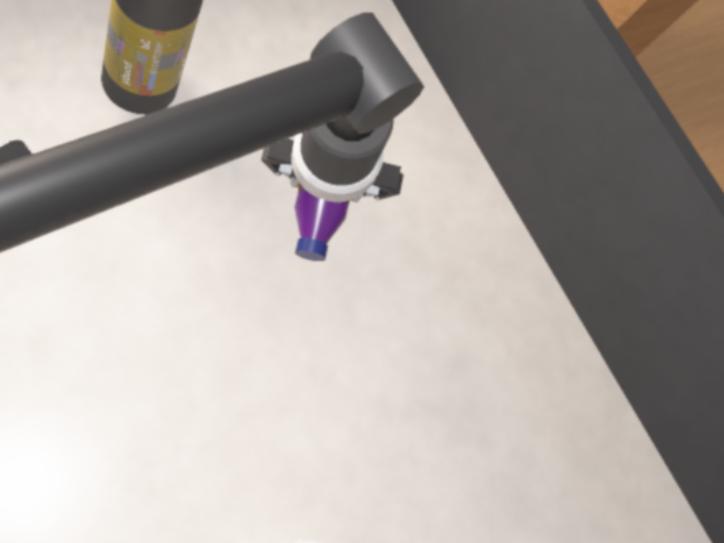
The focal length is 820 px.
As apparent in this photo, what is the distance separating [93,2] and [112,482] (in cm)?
55.7

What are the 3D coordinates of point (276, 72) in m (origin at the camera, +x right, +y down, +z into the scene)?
(-0.054, -0.125, 0.516)

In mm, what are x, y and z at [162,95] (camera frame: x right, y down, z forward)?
(-222, -196, 903)

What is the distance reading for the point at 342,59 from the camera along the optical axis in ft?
1.76

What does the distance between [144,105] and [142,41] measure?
4.49 inches

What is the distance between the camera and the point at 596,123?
0.91 meters

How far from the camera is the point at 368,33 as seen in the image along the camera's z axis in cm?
54.5

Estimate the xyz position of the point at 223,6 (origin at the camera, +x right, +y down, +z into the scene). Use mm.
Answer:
(-173, -333, 1021)

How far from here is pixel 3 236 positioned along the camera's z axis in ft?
1.33

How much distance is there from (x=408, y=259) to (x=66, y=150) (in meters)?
0.59

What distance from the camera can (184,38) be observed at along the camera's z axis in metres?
0.82

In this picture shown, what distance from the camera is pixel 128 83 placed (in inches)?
34.34

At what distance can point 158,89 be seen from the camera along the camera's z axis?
0.89m

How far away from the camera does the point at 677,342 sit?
0.93 meters

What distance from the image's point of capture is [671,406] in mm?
965

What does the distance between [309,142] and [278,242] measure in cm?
29.7
